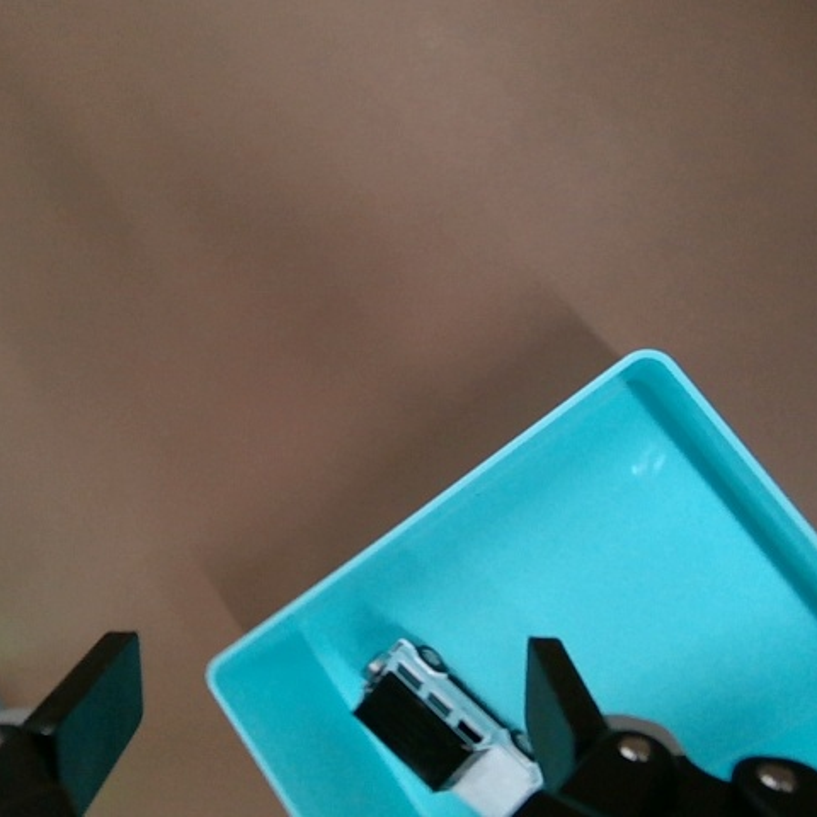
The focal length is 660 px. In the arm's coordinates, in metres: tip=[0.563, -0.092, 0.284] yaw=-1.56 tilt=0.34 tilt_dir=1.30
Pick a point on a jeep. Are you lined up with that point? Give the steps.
Jeep: at (446, 734)
Where the gripper would land: (501, 489)
Gap right in the image ~ -0.029 m
Gap up in the image ~ -0.148 m
Image right, in the arm's axes = (cos(yaw), sin(yaw)) = (cos(-1.56), sin(-1.56)) = (0.011, -1.000)
Image up, in the arm's axes = (-sin(yaw), cos(yaw)) = (1.000, 0.011)
Move = gap right * image right + gap up * image up = -0.029 * (0.011, -1.000) + (-0.148) * (1.000, 0.011) = (-0.148, 0.027) m
New position = tip + move = (0.563, -0.092) + (-0.148, 0.027) = (0.415, -0.065) m
Length of the move = sqrt((-0.148)**2 + 0.027**2) = 0.150 m
Lined up (within 0.02 m)? 0.150 >= 0.02, so no
